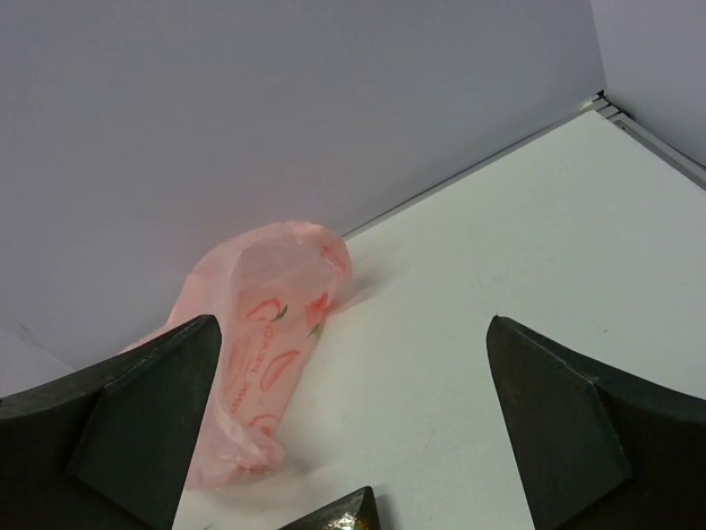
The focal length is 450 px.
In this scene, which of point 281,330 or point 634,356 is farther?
point 281,330

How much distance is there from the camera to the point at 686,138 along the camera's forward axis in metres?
0.533

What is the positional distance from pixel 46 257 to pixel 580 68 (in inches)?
37.32

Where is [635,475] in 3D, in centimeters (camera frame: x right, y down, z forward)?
(4.6, 3.4, 7.1)

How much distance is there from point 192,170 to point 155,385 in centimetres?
67.6

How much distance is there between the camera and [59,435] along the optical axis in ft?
0.202

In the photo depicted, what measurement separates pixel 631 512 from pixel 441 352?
1.475 feet

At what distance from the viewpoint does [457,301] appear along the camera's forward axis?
1.793 ft

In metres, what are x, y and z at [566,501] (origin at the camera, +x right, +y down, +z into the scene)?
(0.045, 0.050, 0.094)

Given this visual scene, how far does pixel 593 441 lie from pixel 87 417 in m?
0.088

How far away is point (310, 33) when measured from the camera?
585 mm

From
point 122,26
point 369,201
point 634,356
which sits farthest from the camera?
point 369,201

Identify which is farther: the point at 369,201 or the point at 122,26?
the point at 369,201

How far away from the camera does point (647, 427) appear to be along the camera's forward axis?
0.068 m

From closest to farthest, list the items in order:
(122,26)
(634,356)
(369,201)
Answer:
1. (634,356)
2. (122,26)
3. (369,201)

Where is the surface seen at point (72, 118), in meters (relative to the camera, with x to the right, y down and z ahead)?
(-0.401, -0.210, 0.628)

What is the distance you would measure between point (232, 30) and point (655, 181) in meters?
0.549

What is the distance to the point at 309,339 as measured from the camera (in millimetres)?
647

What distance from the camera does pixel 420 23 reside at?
23.24 inches

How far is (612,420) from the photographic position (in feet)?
0.252

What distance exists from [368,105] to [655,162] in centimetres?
38.2

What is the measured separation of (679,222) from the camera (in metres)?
0.461
